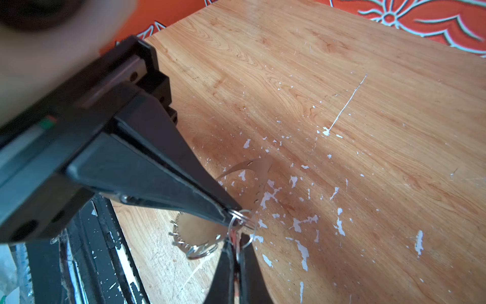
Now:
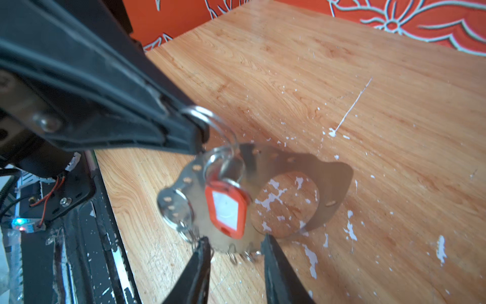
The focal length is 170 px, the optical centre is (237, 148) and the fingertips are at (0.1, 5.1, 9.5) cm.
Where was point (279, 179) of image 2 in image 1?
[275, 178]
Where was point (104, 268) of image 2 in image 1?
[109, 264]
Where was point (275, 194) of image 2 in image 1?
[271, 192]
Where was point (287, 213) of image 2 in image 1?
[282, 211]
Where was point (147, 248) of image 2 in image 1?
[150, 245]
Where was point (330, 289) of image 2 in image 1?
[319, 280]
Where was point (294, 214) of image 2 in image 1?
[288, 211]
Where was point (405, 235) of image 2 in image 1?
[388, 230]
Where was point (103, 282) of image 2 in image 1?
[109, 278]
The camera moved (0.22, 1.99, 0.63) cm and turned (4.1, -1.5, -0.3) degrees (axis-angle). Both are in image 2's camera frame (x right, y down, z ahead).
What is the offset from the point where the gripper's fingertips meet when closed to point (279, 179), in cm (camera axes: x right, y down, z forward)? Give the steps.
Same point in image 1: (275, 178)
Lens distortion: small
Corrected for the turn = (275, 178) rotated by (-4.1, 1.5, 0.3) degrees = (280, 191)
Shift in y = 191 − 179 = 12 px
Pixels from centre = 191 − 148 = 43 px
Depth = (focal length × move down − pixels from centre × move ahead) ÷ shift = (170 × 1.99 − 43 × 0.63) ÷ 12 = (338.3 − 27.09) ÷ 12 = 311.21 ÷ 12 = 25.9 cm
Right of the camera ≈ 6.3 cm
Down from the camera ≈ 4.4 cm
Offset = (right, down, depth) − fingertips = (6.3, 4.4, 25.9) − (0.1, 5.1, 9.5) = (6.2, -0.7, 16.4) cm
Between the fingers? no
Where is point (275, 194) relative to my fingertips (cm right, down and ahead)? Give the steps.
Same point in image 1: (271, 192)
Lens distortion: small
Corrected for the turn = (271, 192) rotated by (-4.1, 1.5, 0.3) degrees = (276, 206)
Shift in y = 206 − 194 = 12 px
Pixels from centre = 206 − 148 = 58 px
Depth = (focal length × move down − pixels from centre × move ahead) ÷ shift = (170 × 1.99 − 58 × 0.63) ÷ 12 = (338.3 − 36.54) ÷ 12 = 301.76 ÷ 12 = 25.1 cm
Right of the camera ≈ 5.6 cm
Down from the camera ≈ 6.3 cm
Offset = (right, down, depth) − fingertips = (5.6, 6.3, 25.1) − (0.1, 5.1, 9.5) = (5.5, 1.2, 15.6) cm
Between the fingers? no
